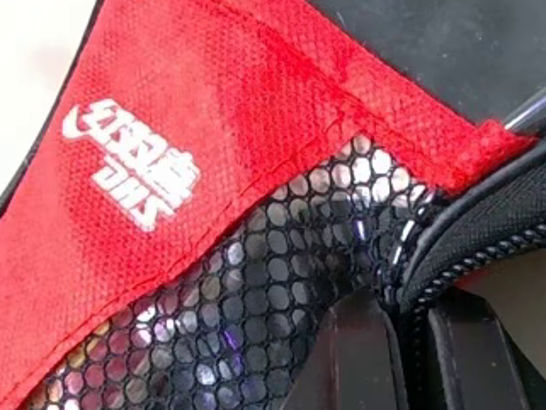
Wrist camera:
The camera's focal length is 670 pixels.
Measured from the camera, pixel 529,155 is 8cm away.
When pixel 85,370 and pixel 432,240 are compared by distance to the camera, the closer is pixel 432,240.
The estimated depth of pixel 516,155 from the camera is 8cm.
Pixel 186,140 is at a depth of 11cm.
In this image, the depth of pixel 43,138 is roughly 14cm.
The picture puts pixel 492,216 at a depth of 8cm.
